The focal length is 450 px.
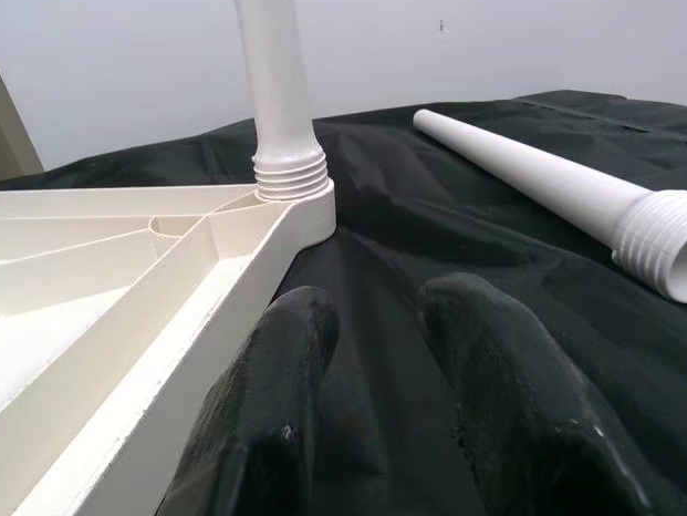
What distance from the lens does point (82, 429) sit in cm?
15.8

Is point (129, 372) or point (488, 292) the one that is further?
point (129, 372)

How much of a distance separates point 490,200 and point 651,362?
0.172 m

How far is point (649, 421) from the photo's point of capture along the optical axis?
141mm

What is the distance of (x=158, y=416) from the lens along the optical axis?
0.130 m

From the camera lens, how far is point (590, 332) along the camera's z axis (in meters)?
0.180

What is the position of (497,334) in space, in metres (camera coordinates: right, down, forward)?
(0.024, 0.012, 0.069)

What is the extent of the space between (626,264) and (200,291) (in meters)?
0.221

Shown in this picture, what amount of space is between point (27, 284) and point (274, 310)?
21.5cm

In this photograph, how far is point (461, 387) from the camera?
0.079m

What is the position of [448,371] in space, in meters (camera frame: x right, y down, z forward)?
(0.020, 0.022, 0.087)

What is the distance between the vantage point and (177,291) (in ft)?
0.744

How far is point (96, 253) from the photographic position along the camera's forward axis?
243 millimetres

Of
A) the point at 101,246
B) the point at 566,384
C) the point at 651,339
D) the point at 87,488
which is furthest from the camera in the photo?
the point at 101,246

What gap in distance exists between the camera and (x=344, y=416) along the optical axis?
15.8cm

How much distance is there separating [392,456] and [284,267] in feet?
0.437

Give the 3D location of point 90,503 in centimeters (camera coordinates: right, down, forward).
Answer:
(-5.7, 5.5, 10.1)

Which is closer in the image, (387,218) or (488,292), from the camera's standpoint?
(488,292)

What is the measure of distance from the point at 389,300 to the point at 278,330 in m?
0.152

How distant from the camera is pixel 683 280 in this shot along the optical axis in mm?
207

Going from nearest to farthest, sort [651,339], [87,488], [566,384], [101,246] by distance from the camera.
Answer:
[566,384]
[87,488]
[651,339]
[101,246]

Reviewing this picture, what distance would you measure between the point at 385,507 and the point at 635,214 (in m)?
0.195

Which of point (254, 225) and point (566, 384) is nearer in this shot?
point (566, 384)
